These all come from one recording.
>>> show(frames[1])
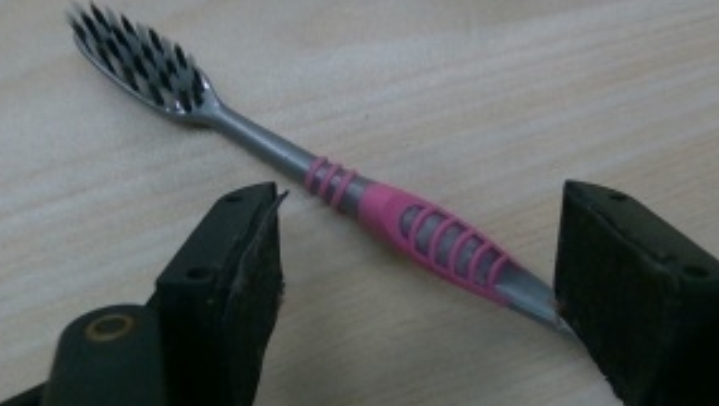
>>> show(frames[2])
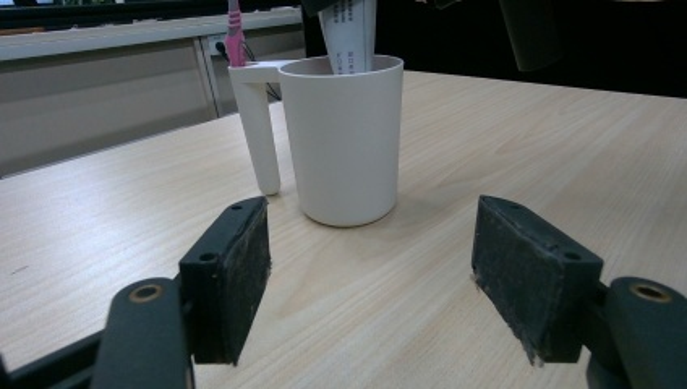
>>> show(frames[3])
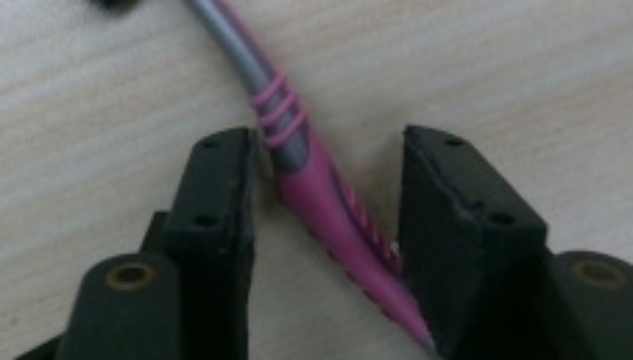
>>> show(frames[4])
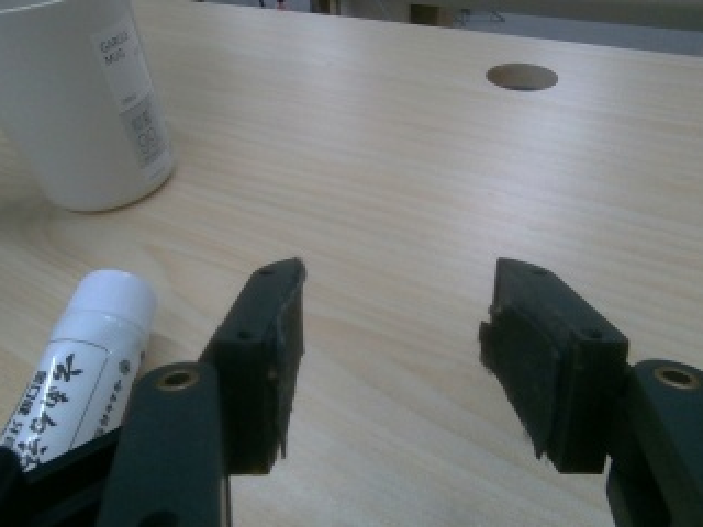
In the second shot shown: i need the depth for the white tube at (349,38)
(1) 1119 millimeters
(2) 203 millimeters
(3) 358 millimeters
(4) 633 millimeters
2
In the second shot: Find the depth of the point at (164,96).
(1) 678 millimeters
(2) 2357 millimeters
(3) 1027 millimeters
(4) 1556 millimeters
4
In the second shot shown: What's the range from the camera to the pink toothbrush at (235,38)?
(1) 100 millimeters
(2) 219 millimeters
2
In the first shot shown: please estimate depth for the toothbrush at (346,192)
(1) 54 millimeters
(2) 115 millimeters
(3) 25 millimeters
2
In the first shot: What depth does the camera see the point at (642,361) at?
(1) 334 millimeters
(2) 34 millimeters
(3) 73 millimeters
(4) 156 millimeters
3
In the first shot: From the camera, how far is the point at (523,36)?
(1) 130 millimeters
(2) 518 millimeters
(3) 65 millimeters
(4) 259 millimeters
1
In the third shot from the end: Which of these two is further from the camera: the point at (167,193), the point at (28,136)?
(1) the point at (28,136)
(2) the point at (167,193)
1
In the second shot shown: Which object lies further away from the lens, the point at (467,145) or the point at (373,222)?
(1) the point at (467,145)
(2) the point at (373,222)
1
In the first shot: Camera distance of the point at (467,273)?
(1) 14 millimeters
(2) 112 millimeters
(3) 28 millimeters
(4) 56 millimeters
2
